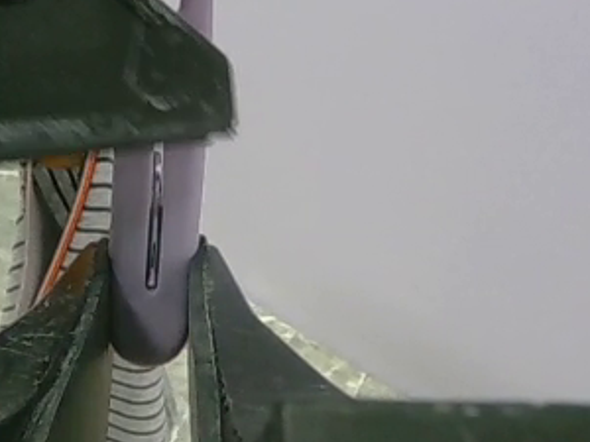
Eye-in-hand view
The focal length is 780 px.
Comparing how far point (457, 54) and point (404, 248) are from the camera, the farther is point (404, 248).
Measured from the camera, point (545, 279) is 19.9 inches away.
Measured from the camera, point (463, 81) is 18.4 inches away.
Point (402, 18) sits 18.4 inches from the camera.
